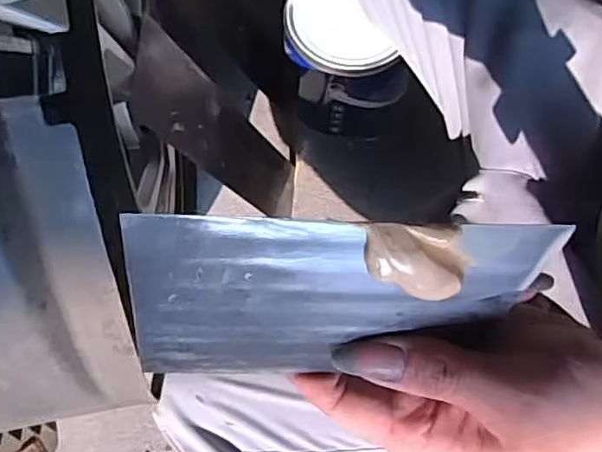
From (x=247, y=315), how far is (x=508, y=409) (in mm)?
97

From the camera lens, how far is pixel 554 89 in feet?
1.456

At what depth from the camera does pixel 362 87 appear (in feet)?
2.182

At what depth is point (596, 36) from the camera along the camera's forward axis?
42.9 cm

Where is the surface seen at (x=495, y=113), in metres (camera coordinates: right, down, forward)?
(0.146, -0.084, 0.441)

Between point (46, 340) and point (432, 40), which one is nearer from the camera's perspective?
point (46, 340)

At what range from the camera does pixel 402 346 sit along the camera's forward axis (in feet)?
0.711

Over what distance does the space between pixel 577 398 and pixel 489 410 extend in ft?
0.097

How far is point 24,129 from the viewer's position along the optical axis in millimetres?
245

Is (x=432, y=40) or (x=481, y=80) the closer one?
(x=481, y=80)

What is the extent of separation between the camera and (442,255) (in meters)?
0.193

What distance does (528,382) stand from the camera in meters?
0.200

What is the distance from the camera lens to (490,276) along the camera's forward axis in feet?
0.674

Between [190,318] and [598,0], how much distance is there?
1.302ft

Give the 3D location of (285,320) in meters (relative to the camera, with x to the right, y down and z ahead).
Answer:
(-0.006, 0.035, 0.214)

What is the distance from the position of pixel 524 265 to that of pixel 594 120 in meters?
0.297

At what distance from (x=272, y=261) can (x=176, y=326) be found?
0.150 ft

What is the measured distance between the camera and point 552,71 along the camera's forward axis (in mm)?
442

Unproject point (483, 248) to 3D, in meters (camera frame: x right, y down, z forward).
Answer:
(0.061, 0.008, 0.196)

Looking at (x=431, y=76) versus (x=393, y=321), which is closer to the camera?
(x=393, y=321)

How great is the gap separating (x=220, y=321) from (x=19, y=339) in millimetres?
140

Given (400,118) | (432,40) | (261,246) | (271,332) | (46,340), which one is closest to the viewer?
(261,246)

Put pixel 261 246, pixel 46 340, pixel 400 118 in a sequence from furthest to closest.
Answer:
pixel 400 118, pixel 46 340, pixel 261 246
